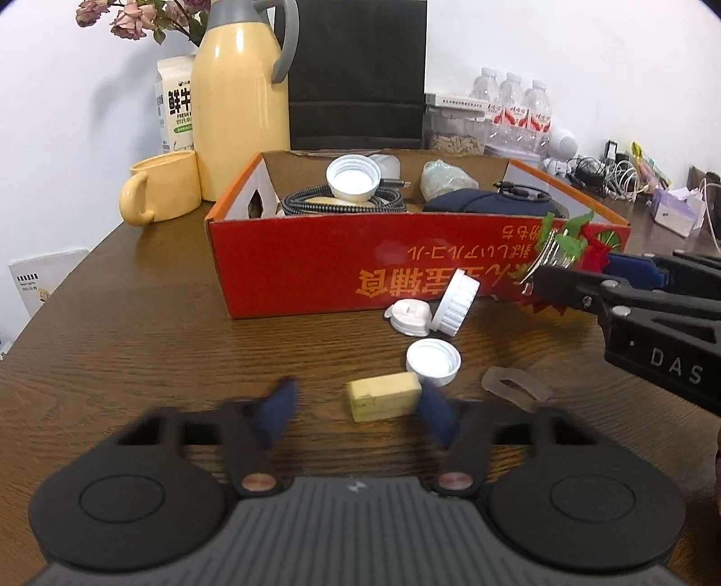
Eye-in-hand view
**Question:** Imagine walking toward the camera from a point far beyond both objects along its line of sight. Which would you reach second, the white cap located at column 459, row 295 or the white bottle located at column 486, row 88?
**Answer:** the white cap

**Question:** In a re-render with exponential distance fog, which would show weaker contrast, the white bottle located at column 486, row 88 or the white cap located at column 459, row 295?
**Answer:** the white bottle

